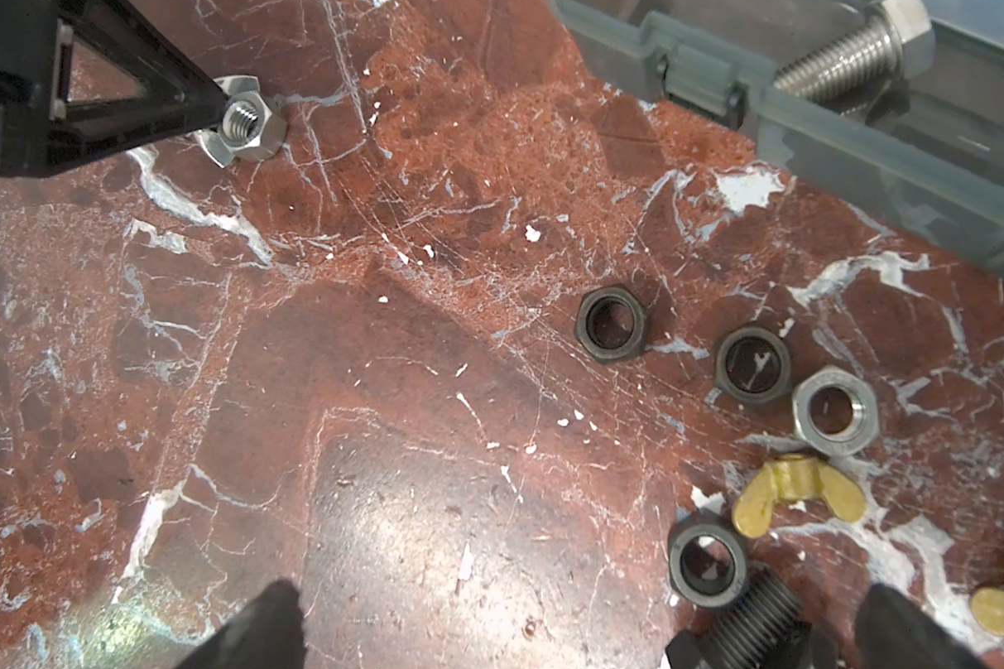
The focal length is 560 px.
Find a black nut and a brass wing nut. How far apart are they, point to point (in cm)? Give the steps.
Black nut: pixel (706, 579), depth ≈ 18.0 cm
Brass wing nut: pixel (795, 478), depth ≈ 16.6 cm
Difference across the image ≈ 4.1 cm
Depth difference = 18.0 - 16.6 = 1.4 cm
Distance = √(difference across the image² + depth difference²) = √(4.1² + 1.4²) = 4.3 cm
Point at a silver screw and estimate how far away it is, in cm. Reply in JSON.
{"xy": [888, 47], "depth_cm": 17.1}
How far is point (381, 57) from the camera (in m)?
0.237
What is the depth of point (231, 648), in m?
0.078
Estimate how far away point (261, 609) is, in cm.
8.7
